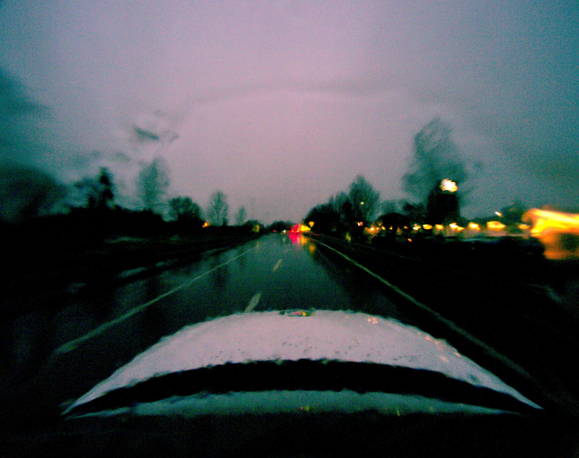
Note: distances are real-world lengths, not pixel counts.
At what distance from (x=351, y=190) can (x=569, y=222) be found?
85.0 feet

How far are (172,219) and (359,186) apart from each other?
17163mm

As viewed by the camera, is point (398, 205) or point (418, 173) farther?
point (398, 205)

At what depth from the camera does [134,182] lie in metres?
16.2

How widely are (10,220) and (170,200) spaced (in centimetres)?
1810

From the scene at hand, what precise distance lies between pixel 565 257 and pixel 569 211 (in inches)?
594

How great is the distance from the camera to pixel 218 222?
3187 cm

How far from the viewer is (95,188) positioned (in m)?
33.0

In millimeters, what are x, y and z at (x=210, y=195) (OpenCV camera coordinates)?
(-11954, -4550, 31160)

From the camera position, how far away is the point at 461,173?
9687mm

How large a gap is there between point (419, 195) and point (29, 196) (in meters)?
36.5

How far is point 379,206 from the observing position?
22142 mm

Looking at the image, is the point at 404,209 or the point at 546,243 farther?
the point at 546,243

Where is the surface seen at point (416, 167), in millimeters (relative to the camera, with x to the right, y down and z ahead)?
(5554, -2688, 9746)

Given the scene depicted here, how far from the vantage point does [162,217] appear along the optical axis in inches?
649

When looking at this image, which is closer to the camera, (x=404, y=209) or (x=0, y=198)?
(x=404, y=209)

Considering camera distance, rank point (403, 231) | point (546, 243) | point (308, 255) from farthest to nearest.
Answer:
point (308, 255)
point (546, 243)
point (403, 231)

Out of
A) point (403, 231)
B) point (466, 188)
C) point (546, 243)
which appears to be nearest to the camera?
point (466, 188)

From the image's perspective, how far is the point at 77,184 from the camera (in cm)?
3164

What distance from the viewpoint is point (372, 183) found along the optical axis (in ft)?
72.3

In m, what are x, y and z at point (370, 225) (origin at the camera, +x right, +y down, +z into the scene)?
(7.93, -0.24, 22.19)

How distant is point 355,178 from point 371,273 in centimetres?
1736

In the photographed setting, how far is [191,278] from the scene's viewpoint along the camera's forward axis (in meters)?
6.80
